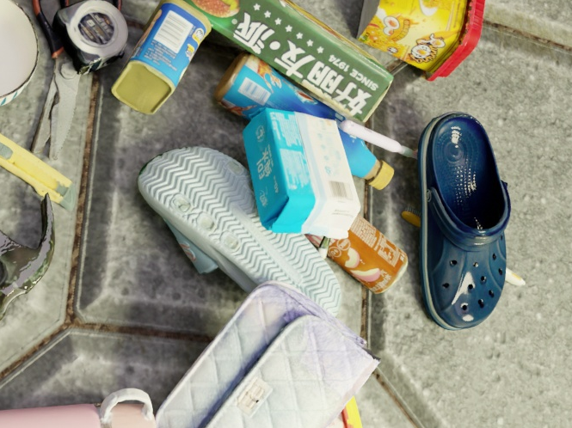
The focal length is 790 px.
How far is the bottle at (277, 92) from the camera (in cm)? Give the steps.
Endpoints: (225, 72), (392, 177)
Real size ≈ 21.9 cm
Apparent size = √((392 - 225)² + (177 - 72)²) = 197 px
Distance = focal length · real size / apparent size = 790 · 21.9 / 197 = 87.8 cm
